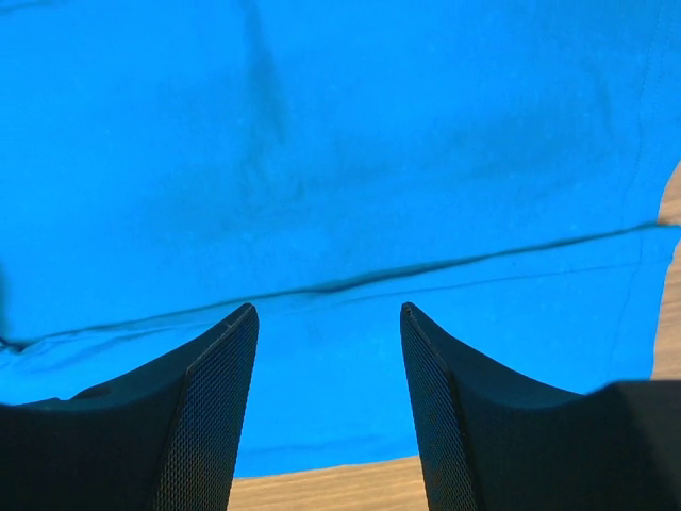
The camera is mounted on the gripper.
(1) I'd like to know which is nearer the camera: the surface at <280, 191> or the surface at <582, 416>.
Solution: The surface at <582, 416>
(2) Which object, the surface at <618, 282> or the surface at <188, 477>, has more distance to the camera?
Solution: The surface at <618, 282>
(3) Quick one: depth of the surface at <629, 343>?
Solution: 25.5 cm
